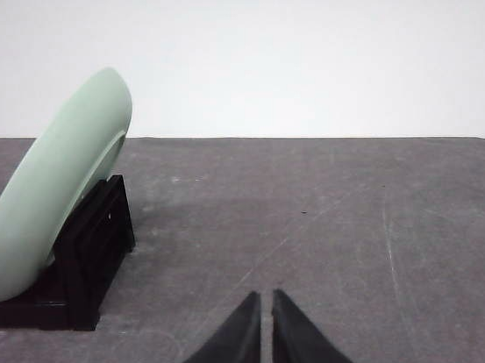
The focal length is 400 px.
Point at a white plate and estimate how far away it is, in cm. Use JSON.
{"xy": [74, 153], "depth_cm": 24.1}
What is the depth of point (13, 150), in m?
0.640
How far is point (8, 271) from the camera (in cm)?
23.8
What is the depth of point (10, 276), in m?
0.242
